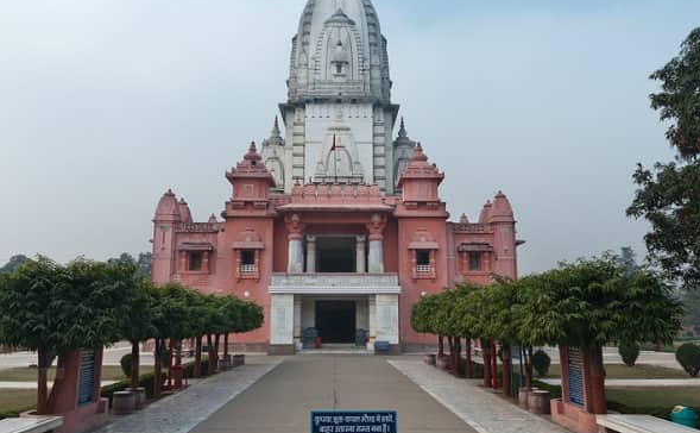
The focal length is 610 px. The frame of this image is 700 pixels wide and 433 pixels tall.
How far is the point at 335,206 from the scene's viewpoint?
3798cm

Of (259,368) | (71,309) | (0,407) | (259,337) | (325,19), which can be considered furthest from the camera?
(325,19)

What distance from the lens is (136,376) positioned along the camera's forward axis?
623 inches

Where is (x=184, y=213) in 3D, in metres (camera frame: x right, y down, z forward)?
(-11.63, -0.25, 43.03)

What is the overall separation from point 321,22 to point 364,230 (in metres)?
26.8

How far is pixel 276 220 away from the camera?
39.7 meters

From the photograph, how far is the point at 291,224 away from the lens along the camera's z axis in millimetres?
38186

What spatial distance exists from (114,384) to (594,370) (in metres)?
12.4

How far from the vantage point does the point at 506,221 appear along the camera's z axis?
130 feet

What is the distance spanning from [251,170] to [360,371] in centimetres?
1857

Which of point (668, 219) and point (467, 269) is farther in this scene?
point (467, 269)

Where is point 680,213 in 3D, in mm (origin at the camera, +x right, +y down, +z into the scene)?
(8216, -86, 15157)

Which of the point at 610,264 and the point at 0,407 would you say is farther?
the point at 0,407

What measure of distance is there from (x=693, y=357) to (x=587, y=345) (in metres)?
15.4

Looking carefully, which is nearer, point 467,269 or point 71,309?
point 71,309

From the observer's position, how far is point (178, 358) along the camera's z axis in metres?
19.3

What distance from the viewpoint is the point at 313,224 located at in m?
38.8

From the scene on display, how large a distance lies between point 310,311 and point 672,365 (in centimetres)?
1962

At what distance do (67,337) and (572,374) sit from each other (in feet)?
31.9

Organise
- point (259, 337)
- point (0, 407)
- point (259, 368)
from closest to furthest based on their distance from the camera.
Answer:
point (0, 407) < point (259, 368) < point (259, 337)

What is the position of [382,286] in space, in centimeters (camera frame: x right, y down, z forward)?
(189, 405, 3606)

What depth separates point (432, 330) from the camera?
25.5 m

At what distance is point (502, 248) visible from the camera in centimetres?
3949
